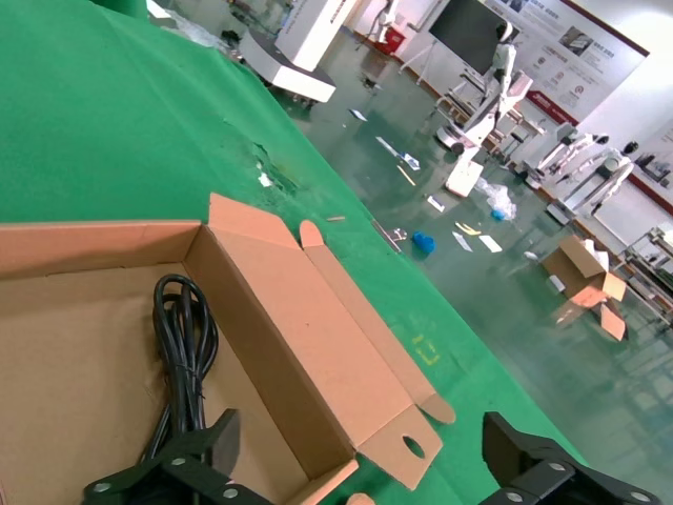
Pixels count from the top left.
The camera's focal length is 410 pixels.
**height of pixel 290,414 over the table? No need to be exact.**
Around 0.02 m

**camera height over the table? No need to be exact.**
Around 0.29 m

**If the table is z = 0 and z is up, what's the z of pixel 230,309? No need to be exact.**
Around 0.02 m

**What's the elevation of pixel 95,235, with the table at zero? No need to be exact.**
Around 0.04 m

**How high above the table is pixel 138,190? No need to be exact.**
Around 0.00 m

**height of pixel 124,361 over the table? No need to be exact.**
Around 0.00 m

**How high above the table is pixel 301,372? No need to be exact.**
Around 0.05 m

